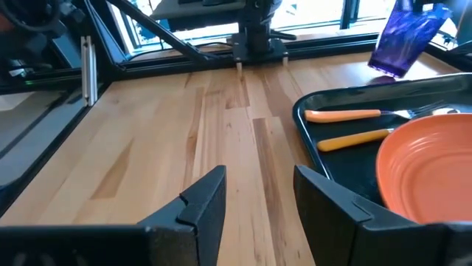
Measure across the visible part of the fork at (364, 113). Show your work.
Real span ≈ 19.6 cm
Endpoints: (305, 118), (433, 109)
Apparent span = √((433 − 305)² + (118 − 109)²) = 128 px
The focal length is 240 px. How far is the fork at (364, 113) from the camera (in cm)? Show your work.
Distance from the camera = focal length × real span / apparent span = 240 × 19.6 / 128 = 36.8 cm
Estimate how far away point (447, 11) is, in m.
0.350
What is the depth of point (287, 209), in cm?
25.5
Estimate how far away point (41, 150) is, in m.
0.382
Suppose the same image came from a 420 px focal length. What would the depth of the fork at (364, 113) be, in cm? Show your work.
Distance from the camera = focal length × real span / apparent span = 420 × 19.6 / 128 = 64.3 cm
